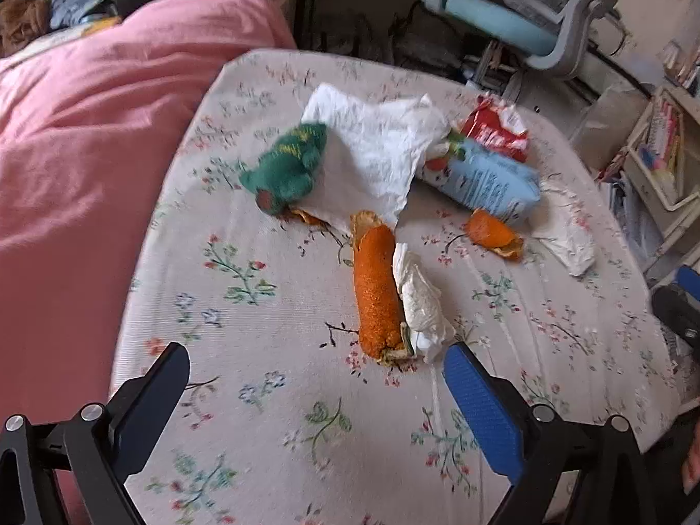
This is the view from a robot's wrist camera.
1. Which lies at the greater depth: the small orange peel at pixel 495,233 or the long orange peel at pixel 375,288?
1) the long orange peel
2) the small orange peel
2) the small orange peel
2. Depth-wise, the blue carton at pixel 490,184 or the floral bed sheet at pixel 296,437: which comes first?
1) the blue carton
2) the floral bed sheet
2) the floral bed sheet
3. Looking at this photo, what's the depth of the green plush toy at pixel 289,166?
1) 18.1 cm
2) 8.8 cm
1) 18.1 cm
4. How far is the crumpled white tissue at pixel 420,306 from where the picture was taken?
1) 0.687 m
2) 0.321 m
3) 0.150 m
3) 0.150 m
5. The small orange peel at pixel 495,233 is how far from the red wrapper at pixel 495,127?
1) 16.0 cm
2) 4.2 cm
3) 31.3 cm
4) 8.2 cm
1) 16.0 cm
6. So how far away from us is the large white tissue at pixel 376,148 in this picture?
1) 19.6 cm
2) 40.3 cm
1) 19.6 cm
